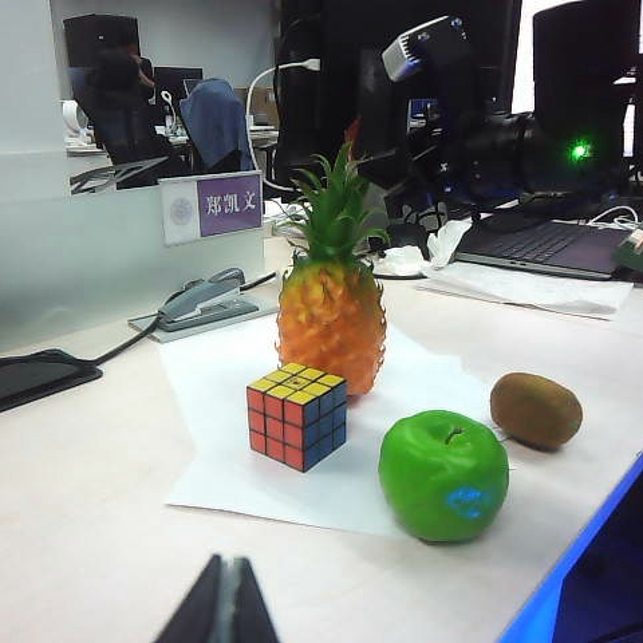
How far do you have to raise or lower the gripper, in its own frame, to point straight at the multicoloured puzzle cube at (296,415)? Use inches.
Down by 7.7 in.

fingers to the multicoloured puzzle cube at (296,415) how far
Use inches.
Approximately 13.8 in.

